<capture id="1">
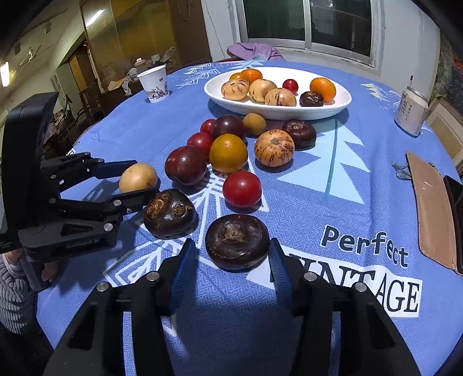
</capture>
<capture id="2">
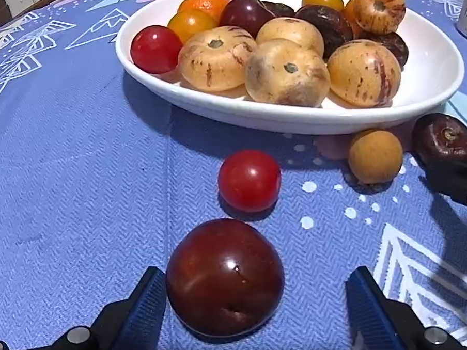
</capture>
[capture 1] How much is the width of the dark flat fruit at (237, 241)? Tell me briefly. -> The dark flat fruit at (237, 241) is roughly 4.3 centimeters across.
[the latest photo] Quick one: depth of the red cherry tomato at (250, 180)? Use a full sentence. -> The z-distance from the camera to the red cherry tomato at (250, 180) is 12.9 centimeters.
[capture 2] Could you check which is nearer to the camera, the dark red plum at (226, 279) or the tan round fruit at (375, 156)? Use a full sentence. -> In the depth comparison of the dark red plum at (226, 279) and the tan round fruit at (375, 156), the closer one is the dark red plum.
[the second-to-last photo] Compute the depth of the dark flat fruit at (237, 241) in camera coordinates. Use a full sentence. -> In camera coordinates, the dark flat fruit at (237, 241) has a depth of 11.2 centimeters.
